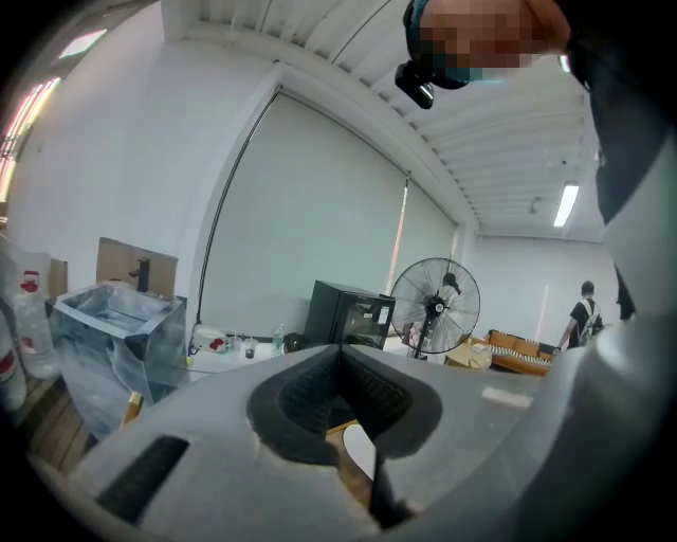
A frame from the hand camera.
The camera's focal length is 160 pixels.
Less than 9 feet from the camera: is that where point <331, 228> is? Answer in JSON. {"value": true}
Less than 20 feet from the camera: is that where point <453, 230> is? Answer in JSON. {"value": true}
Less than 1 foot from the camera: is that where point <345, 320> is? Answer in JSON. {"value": false}
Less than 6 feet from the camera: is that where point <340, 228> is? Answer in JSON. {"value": true}
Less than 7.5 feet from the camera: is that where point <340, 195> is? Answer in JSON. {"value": true}
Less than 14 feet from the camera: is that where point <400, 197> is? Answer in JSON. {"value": true}
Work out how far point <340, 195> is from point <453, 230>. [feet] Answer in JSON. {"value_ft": 9.0}
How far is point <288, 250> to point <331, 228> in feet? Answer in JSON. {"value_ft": 1.4}
